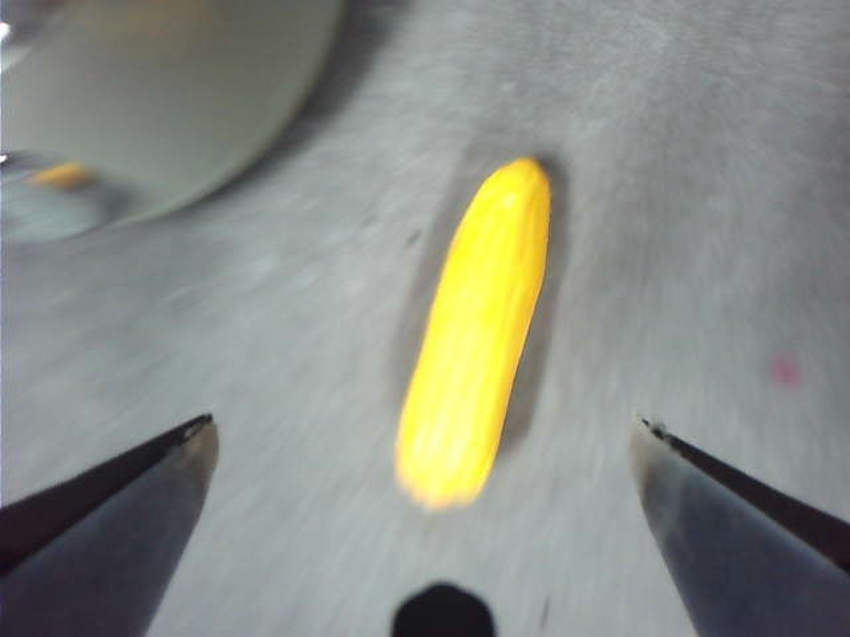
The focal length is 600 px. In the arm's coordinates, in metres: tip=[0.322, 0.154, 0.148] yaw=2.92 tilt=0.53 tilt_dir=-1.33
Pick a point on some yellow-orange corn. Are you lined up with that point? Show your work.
Yellow-orange corn: at (482, 308)
Spot straight below the gripper: (517, 417)
Error right in the picture ≈ -0.009 m
Error up in the picture ≈ 0.043 m
Picture right, in the arm's axes = (cos(yaw), sin(yaw)) = (cos(2.92), sin(2.92)) = (-0.976, 0.220)
Picture up, in the arm's axes = (-sin(yaw), cos(yaw)) = (-0.220, -0.976)
Move = error right × picture right + error up × picture up = -0.009 × (-0.976, 0.220) + 0.043 × (-0.220, -0.976) = (-0.001, -0.044) m
Goal = tip + move = (0.322, 0.154) + (-0.001, -0.044) = (0.321, 0.110) m
Distance to move = √((-0.001)² + (-0.044)²) = 0.044 m
Lined up (within 0.02 m)? 0.044 ≥ 0.02, so no
